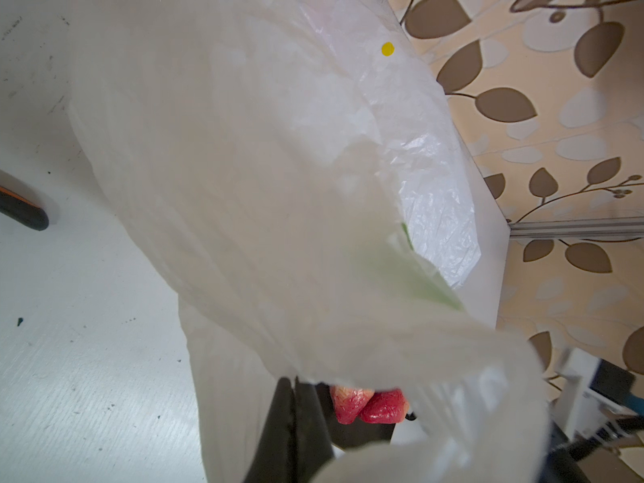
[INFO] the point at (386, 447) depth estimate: 9.8 centimeters
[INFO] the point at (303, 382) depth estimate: 8.9 centimeters
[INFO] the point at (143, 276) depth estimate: 21.2 centimeters
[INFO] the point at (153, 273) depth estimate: 21.8 centimeters
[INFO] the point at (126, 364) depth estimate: 20.3 centimeters
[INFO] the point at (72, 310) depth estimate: 18.1 centimeters
